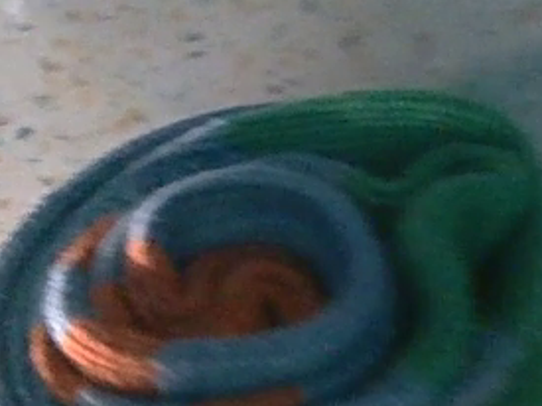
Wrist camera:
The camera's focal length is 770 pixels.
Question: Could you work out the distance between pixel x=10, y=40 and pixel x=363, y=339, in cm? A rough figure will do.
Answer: 7

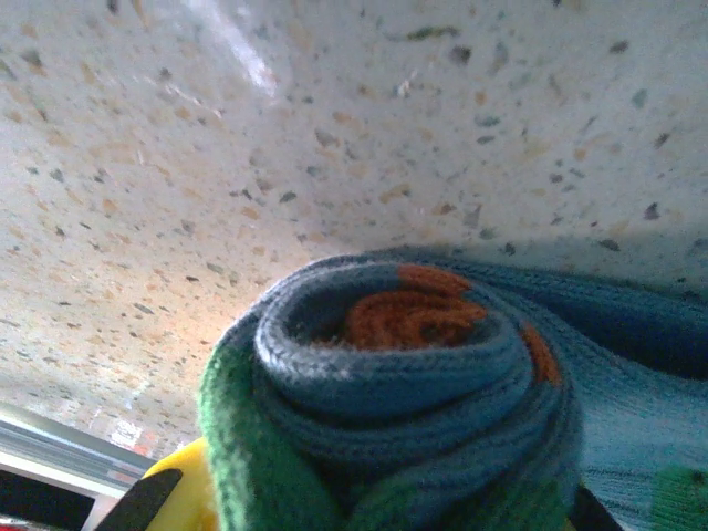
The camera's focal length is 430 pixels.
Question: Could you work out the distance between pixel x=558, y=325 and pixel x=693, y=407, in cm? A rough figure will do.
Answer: 3

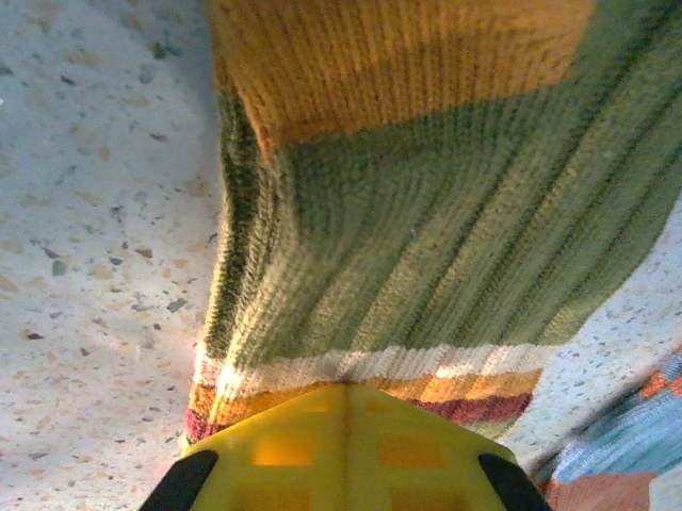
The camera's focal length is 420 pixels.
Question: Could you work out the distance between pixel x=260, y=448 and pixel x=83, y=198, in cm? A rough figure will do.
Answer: 5

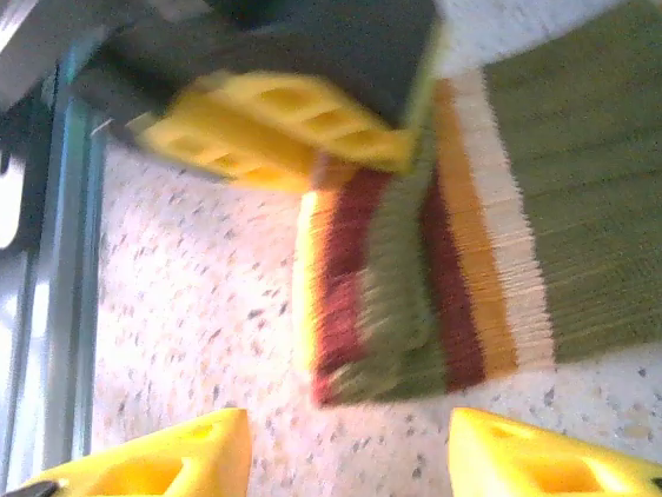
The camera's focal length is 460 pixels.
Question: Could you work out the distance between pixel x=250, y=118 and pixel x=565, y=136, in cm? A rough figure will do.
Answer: 9

